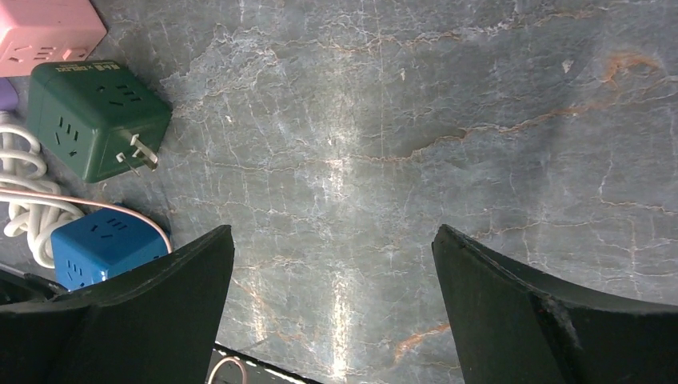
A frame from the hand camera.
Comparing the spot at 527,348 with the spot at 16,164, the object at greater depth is the spot at 16,164.
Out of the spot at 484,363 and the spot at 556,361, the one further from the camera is the spot at 484,363.
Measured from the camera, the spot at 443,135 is 7.2 inches away.
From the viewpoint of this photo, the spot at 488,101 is 6.6 inches away.
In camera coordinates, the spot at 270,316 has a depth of 11.5 inches.
